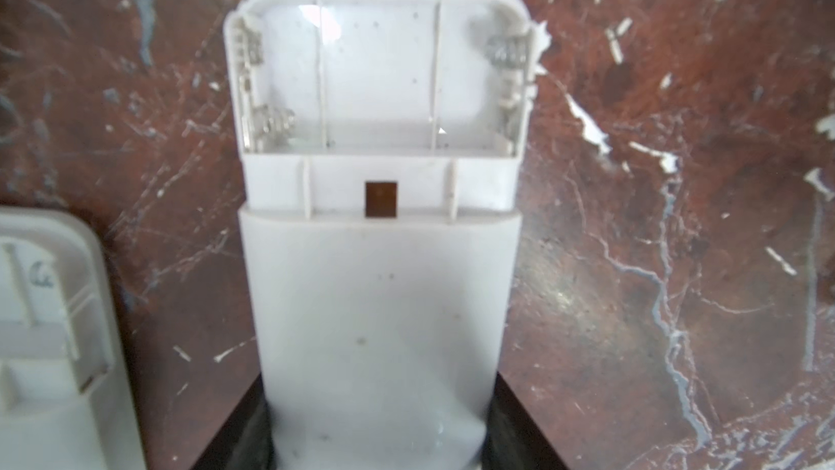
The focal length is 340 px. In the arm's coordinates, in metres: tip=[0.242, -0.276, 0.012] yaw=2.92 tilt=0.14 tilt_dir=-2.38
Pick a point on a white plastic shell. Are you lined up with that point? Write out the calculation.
White plastic shell: pixel (383, 79)
Spot straight below the gripper: (380, 393)
Gap right in the picture ≈ 0.000 m
Gap up in the picture ≈ 0.077 m
Picture right, in the arm's axes = (cos(yaw), sin(yaw)) = (cos(2.92), sin(2.92)) = (-0.976, 0.220)
Picture up, in the arm's axes = (-sin(yaw), cos(yaw)) = (-0.220, -0.976)
Move = gap right × picture right + gap up × picture up = 0.000 × (-0.976, 0.220) + 0.077 × (-0.220, -0.976) = (-0.017, -0.075) m
Target = tip + move = (0.242, -0.276) + (-0.017, -0.075) = (0.225, -0.351) m
Length of the move = √((-0.017)² + (-0.075)²) = 0.077 m
Lined up (within 0.02 m)? 0.077 ≥ 0.02, so no
